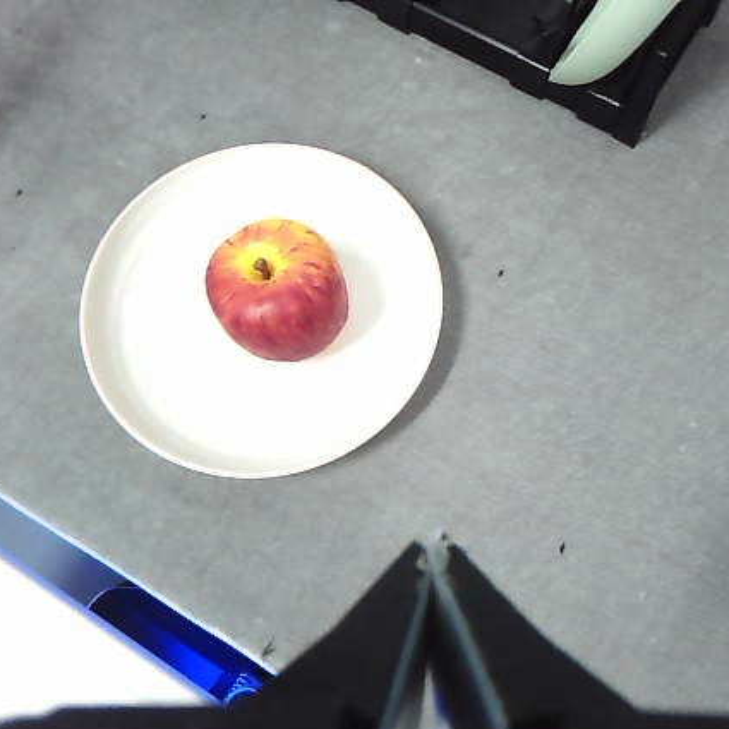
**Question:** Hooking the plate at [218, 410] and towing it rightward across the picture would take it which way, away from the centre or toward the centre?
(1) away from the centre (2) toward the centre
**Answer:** (2)

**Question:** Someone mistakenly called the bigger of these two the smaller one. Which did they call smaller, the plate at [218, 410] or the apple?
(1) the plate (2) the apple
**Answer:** (1)

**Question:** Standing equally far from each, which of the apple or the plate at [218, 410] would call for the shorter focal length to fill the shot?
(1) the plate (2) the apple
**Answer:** (1)

